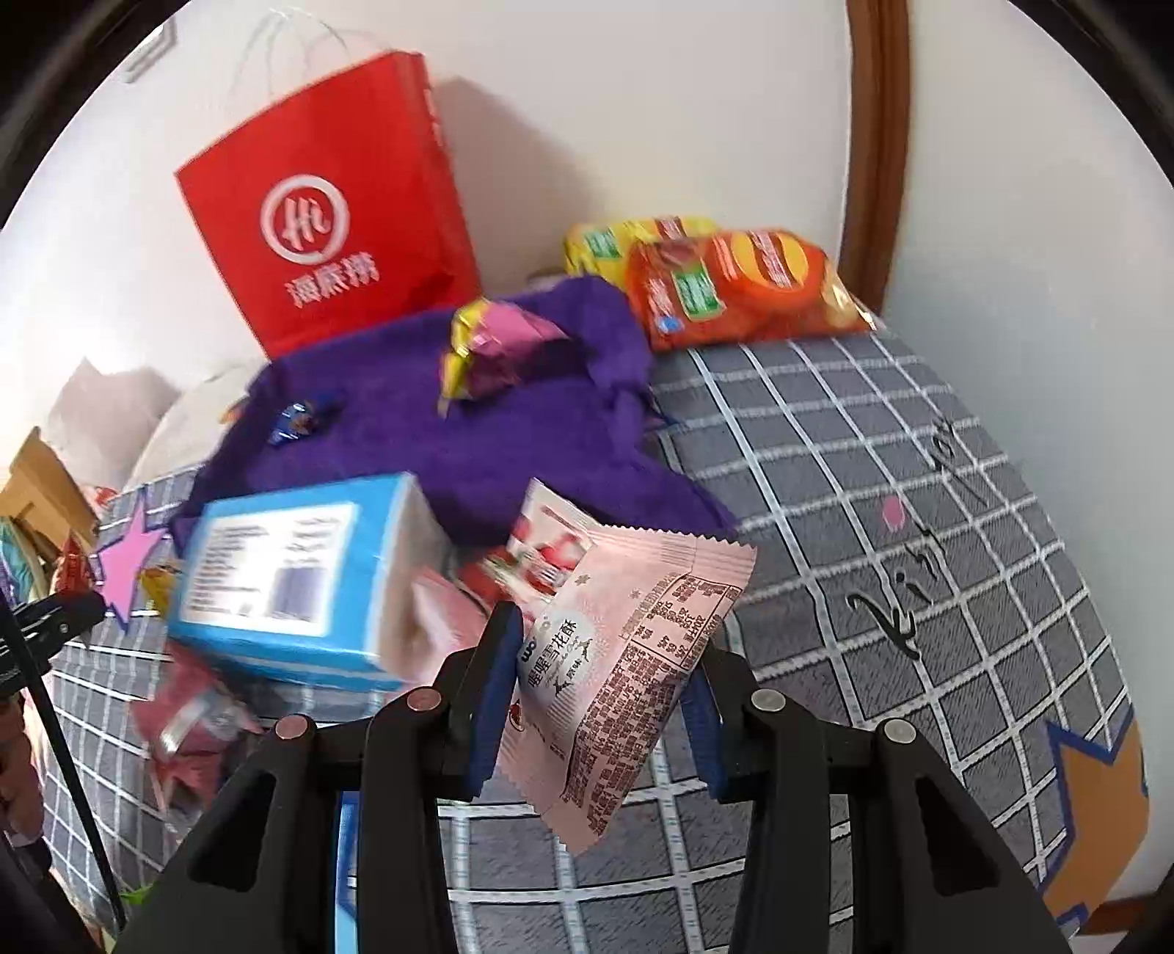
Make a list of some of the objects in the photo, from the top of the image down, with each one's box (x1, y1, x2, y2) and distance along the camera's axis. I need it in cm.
yellow snack bag: [564, 216, 718, 288]; 35.3 cm
orange snack bag: [626, 229, 872, 351]; 29.7 cm
purple cloth: [172, 277, 733, 550]; 27.3 cm
yellow snack bag: [437, 298, 492, 417]; 26.7 cm
blue wrapped candy: [269, 391, 343, 446]; 30.1 cm
blue and white box: [169, 473, 450, 690]; 15.6 cm
red and white snack packet: [460, 479, 603, 626]; 20.6 cm
dark red snack packet: [455, 547, 508, 613]; 20.7 cm

